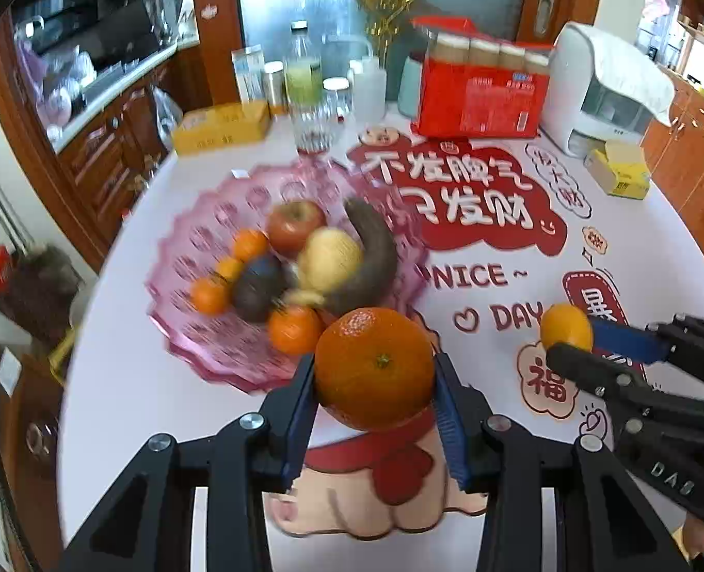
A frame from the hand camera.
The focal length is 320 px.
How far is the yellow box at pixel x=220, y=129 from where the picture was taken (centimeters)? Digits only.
48.7

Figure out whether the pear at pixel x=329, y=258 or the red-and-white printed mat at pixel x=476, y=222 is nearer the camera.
pear

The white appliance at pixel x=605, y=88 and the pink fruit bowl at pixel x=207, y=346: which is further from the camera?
white appliance

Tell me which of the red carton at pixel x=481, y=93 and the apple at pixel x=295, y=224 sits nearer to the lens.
apple

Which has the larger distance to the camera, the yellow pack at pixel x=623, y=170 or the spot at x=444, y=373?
yellow pack at pixel x=623, y=170

